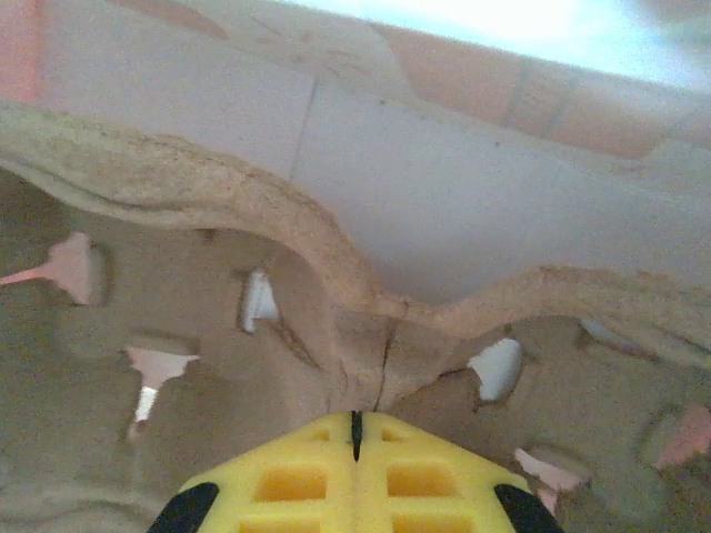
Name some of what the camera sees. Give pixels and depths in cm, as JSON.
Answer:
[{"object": "blurred pulp tray", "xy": [211, 366], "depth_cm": 12.4}]

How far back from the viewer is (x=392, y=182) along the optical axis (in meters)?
0.115

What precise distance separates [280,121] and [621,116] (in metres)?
0.083

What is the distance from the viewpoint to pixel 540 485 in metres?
0.123

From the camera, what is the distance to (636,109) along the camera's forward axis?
0.334 feet

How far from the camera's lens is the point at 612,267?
11.6cm

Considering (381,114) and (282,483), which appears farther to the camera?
(381,114)

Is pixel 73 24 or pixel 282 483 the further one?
pixel 73 24

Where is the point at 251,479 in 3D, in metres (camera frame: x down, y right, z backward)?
(0.031, -0.016, -0.065)

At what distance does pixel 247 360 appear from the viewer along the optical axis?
123 millimetres

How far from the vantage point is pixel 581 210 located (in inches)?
4.40

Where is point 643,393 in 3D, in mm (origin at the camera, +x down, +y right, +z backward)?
(31, 74, -111)

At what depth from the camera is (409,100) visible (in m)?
0.107

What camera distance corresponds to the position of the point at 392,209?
117 mm

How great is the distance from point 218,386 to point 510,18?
12.0 centimetres

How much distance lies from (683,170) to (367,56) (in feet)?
0.269

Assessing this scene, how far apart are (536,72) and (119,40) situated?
0.103m
